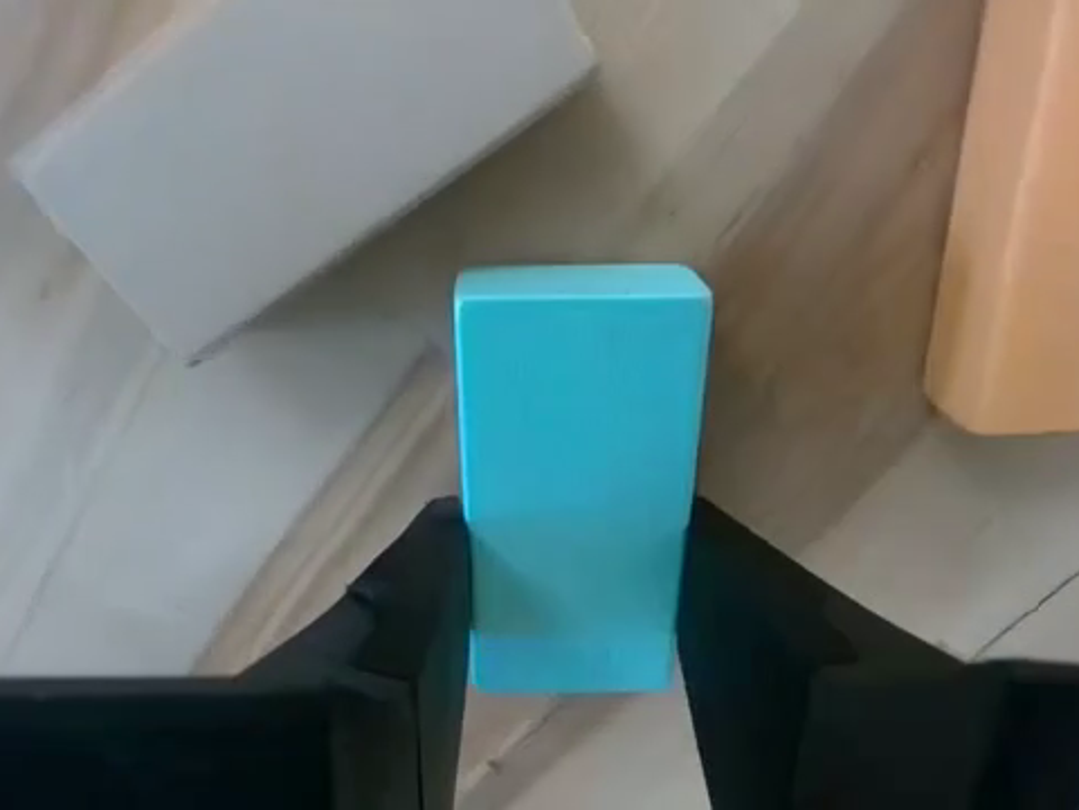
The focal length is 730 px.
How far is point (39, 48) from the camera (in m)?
0.087
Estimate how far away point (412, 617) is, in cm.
7.0
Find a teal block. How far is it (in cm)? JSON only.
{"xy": [581, 338], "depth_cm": 8.3}
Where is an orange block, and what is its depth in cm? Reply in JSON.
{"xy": [1075, 318], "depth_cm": 8.4}
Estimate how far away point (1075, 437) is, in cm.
10.5
